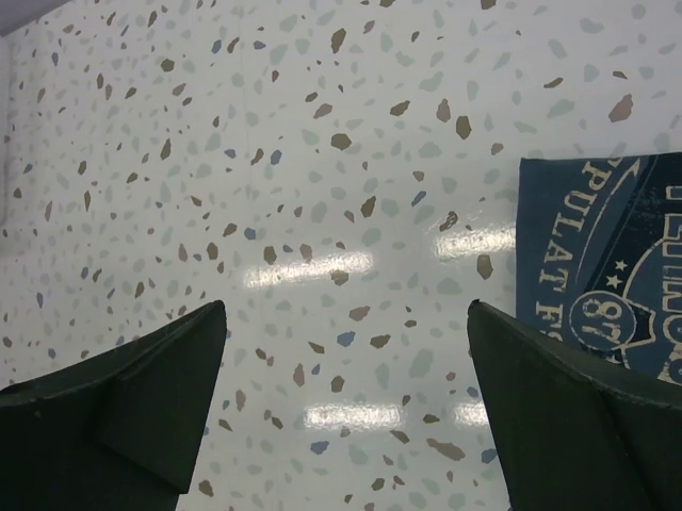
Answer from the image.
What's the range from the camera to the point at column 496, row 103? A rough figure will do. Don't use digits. Thirty-five centimetres
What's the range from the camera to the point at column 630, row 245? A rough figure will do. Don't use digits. Twenty-six centimetres
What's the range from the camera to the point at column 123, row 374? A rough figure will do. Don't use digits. Eight centimetres
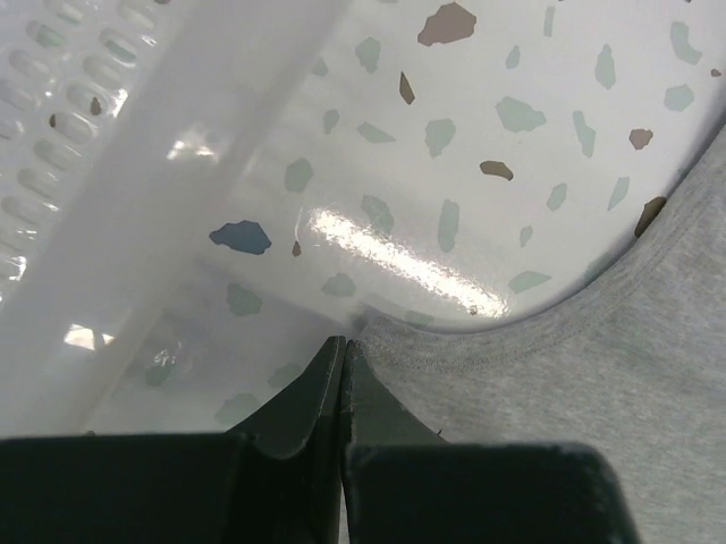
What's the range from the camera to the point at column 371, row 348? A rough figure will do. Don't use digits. Sixteen centimetres
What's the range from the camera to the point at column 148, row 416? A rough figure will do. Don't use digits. Fifteen centimetres
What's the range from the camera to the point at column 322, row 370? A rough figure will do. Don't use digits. Eleven centimetres
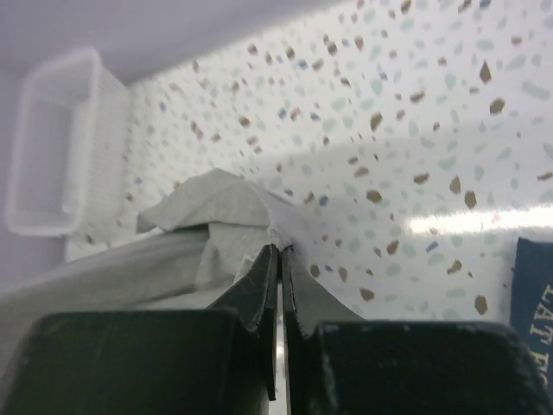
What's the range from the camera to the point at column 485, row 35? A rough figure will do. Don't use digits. Forty-one centimetres
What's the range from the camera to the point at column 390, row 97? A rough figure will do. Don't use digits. Forty-five centimetres
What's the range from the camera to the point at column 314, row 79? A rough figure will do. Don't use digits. Fifty-one centimetres
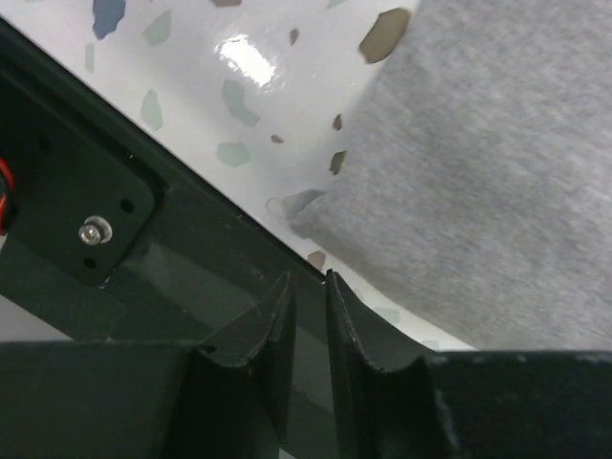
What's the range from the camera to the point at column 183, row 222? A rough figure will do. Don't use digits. Sixteen centimetres
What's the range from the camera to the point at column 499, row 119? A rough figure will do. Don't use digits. Thirteen centimetres
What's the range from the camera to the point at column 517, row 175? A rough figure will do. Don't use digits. Fourteen centimetres
